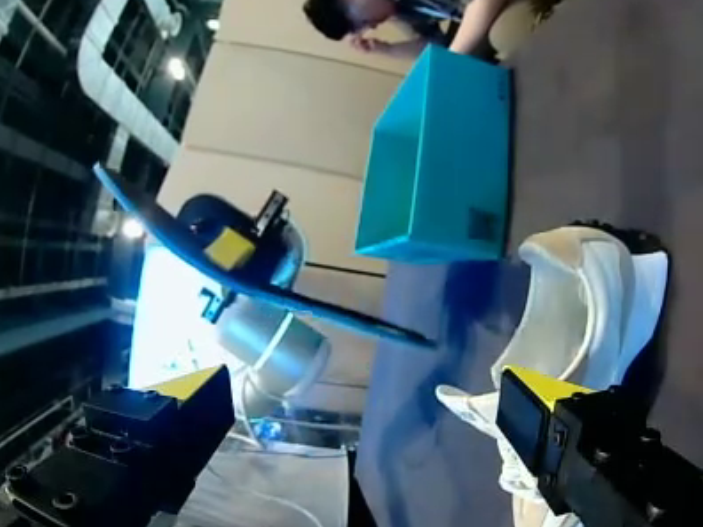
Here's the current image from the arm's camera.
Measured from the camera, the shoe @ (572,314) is twenty-eight centimetres away.
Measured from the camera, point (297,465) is one hundred centimetres away.
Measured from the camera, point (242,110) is two hundred twenty-two centimetres away.
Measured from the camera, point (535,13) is seventy-five centimetres away.
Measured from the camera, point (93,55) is three hundred twenty-eight centimetres away.
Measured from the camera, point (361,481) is ninety-seven centimetres away.
